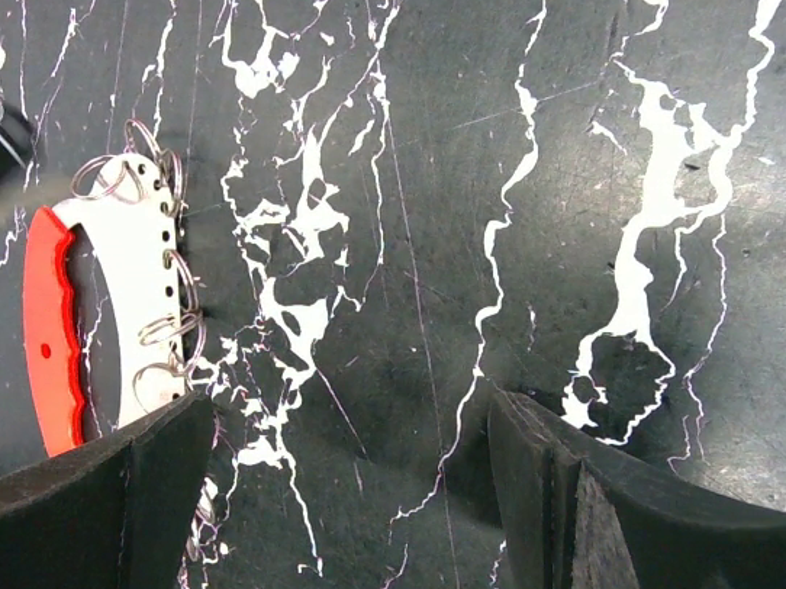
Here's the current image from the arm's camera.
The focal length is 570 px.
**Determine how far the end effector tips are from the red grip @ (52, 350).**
0.155 meters.

